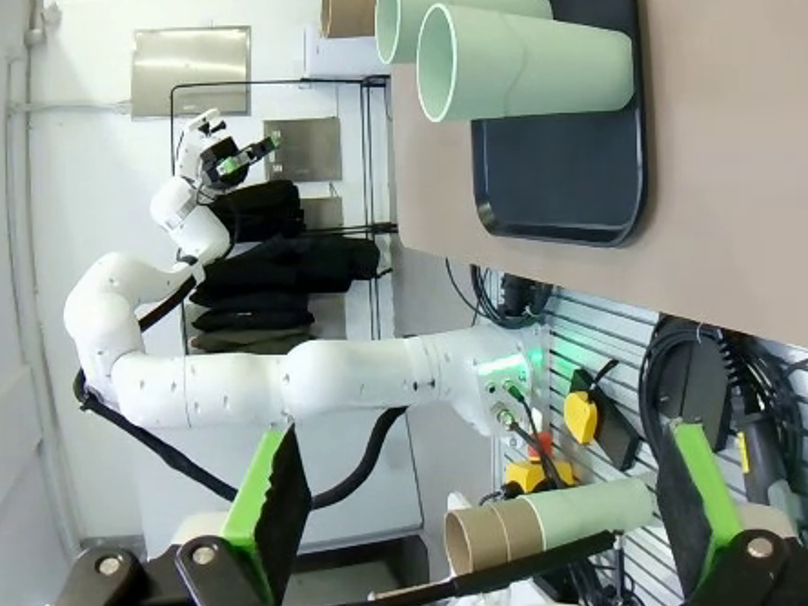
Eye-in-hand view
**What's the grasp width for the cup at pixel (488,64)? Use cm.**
about 7.4 centimeters

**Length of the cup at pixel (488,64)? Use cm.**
about 16.9 centimeters

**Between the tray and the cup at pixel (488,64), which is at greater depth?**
the tray

